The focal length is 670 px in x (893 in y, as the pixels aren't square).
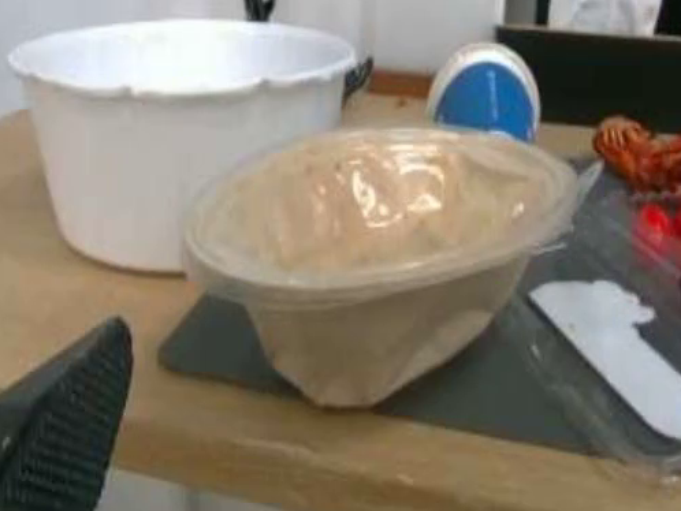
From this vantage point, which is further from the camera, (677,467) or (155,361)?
(155,361)

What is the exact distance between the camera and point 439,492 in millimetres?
258

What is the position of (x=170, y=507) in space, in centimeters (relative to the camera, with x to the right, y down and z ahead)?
(-30.7, 34.2, 120.6)

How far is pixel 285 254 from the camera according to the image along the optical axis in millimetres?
320

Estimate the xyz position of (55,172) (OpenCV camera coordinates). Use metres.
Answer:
(-0.172, -0.038, 0.403)

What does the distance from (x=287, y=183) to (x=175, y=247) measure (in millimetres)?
92

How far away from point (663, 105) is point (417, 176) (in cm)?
46.7

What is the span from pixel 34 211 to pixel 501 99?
34.4 cm

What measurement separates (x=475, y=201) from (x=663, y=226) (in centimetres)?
13.9

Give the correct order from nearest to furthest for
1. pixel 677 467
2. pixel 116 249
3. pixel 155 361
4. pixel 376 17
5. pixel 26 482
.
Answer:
pixel 26 482
pixel 677 467
pixel 155 361
pixel 116 249
pixel 376 17

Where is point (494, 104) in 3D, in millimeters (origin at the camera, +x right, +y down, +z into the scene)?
(109, -80, 470)

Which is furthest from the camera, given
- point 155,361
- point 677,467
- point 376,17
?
point 376,17

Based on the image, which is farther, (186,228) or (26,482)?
(186,228)

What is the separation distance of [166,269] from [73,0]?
2.251ft

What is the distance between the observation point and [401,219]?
0.38 metres

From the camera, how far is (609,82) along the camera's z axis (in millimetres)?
727

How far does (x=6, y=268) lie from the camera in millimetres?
413

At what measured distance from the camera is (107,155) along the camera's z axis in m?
0.37

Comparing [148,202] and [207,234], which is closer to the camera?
[207,234]

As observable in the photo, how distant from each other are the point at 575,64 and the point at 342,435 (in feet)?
1.82

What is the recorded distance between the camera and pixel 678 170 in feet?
1.76

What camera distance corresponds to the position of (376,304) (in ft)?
0.84

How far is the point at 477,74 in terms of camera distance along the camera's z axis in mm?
497
